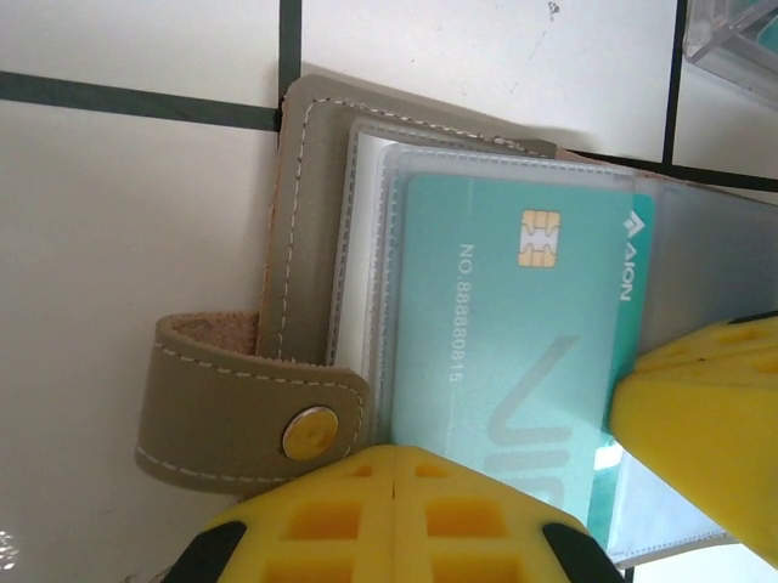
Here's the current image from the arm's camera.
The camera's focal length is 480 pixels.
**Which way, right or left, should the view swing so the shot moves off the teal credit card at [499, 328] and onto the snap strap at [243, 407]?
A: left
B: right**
A

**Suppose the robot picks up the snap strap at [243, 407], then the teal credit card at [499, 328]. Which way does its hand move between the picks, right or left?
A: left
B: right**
B

